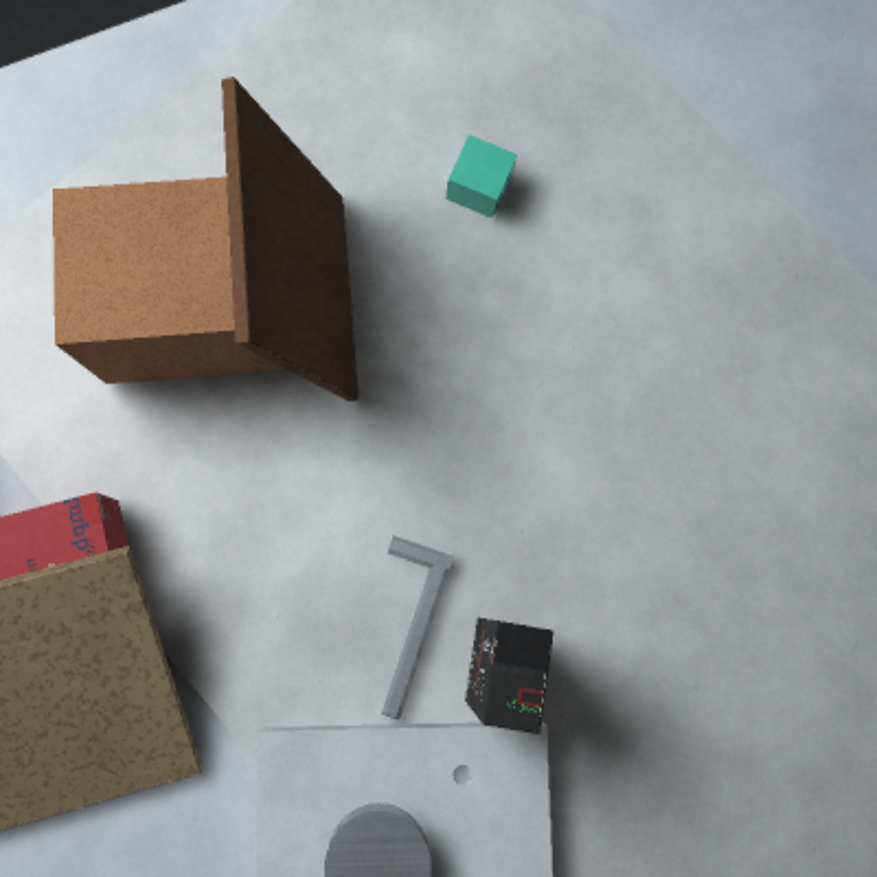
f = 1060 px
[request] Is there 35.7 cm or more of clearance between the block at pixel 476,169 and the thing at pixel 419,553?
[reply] No
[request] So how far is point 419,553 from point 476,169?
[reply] Approximately 18.6 cm
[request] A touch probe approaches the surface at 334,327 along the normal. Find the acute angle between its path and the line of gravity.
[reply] Approximately 75 deg
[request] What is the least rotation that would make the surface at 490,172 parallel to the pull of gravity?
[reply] Approximately 90 deg
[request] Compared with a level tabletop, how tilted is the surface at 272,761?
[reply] Approximately 0 deg
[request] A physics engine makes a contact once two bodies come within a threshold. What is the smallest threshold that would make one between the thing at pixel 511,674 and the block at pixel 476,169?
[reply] Approximately 19.6 cm
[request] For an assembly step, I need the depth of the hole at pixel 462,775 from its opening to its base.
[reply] Approximately 0.4 cm
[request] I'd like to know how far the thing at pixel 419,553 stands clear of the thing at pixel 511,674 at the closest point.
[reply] Approximately 1.9 cm
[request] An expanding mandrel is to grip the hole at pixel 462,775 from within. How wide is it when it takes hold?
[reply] Approximately 0.9 cm
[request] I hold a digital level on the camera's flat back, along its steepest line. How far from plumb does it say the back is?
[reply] Approximately 81 deg
